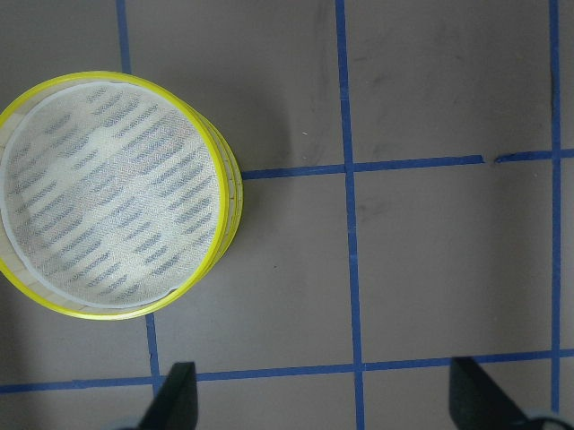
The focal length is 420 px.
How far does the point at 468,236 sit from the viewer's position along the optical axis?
482 millimetres

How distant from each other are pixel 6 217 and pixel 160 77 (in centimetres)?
21.1

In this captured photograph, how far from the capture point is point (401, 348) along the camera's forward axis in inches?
19.59

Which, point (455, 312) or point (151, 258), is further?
point (455, 312)

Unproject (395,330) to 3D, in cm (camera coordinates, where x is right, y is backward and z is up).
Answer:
(12.6, -49.5, -13.7)

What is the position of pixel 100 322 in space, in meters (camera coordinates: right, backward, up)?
(-0.224, -0.497, -0.129)

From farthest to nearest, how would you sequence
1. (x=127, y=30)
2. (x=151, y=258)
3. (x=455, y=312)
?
(x=455, y=312) → (x=127, y=30) → (x=151, y=258)

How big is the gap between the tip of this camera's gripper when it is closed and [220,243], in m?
0.22

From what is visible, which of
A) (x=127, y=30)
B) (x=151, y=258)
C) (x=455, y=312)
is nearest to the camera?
(x=151, y=258)

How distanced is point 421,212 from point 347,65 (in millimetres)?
186

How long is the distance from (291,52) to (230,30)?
0.07m

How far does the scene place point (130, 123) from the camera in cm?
38.5

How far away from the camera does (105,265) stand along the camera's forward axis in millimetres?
399

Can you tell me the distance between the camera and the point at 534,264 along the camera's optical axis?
0.48m

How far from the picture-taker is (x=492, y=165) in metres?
0.47

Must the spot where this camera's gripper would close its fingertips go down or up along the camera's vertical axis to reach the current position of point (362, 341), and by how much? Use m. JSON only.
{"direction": "down", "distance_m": 0.093}

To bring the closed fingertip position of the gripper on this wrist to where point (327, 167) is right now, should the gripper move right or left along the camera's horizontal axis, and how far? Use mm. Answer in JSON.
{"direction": "right", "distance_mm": 32}

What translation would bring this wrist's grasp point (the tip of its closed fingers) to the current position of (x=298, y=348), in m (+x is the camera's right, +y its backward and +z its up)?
(-0.001, -0.338, -0.101)

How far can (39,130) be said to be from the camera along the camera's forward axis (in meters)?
0.38

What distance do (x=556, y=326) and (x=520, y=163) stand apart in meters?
0.20

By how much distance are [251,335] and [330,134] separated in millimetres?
253

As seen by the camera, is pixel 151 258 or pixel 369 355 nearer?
pixel 151 258

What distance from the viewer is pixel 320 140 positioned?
471 mm

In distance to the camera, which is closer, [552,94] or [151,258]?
[151,258]

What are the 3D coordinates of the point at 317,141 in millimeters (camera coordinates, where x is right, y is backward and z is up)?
(32, -472, 83)

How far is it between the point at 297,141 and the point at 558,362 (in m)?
0.41

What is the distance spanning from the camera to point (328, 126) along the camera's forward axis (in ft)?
1.54
